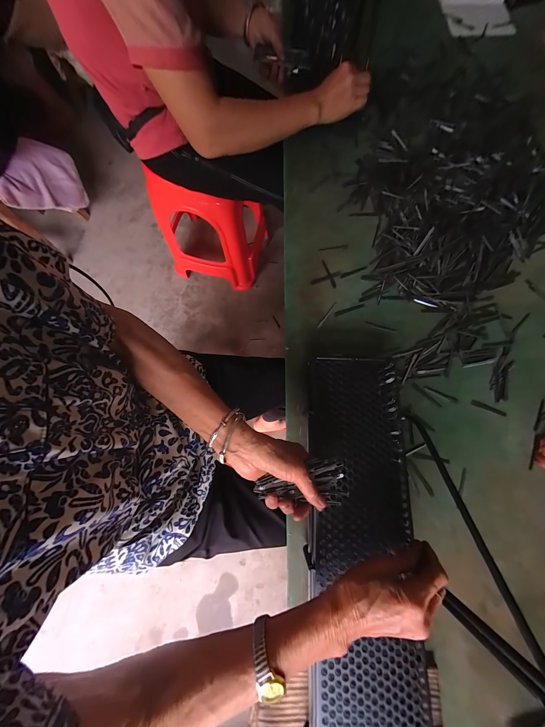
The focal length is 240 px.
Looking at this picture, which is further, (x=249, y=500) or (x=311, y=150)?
(x=311, y=150)

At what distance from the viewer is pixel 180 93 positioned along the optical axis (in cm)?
40.2

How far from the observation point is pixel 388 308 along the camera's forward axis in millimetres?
501

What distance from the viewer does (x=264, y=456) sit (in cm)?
28.4

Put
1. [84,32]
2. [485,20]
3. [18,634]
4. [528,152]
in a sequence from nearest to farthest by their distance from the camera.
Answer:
1. [18,634]
2. [84,32]
3. [528,152]
4. [485,20]

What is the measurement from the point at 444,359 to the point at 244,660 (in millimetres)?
532

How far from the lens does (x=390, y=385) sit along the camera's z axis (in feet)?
1.52

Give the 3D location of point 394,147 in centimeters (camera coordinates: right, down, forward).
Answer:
(28.6, -50.6, 57.0)

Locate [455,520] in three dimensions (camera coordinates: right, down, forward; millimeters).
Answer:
(312, 267, 414)

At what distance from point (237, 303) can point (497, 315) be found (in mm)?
921

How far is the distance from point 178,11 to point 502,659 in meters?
0.91

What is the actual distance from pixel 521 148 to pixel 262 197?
0.62 m

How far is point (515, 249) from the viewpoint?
1.714 ft

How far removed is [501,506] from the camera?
0.42 metres

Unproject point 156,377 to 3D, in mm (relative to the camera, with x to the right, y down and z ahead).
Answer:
(-148, 18, 312)

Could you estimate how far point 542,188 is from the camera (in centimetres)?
53.6

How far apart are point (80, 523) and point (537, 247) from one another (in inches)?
35.35

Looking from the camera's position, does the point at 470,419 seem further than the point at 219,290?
No

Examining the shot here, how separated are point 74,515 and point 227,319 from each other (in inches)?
39.31

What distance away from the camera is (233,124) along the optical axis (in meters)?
0.43

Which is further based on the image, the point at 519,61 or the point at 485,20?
the point at 485,20

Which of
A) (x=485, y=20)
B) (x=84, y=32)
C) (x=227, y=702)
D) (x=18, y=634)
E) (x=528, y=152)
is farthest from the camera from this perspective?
(x=485, y=20)

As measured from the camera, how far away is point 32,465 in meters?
0.17
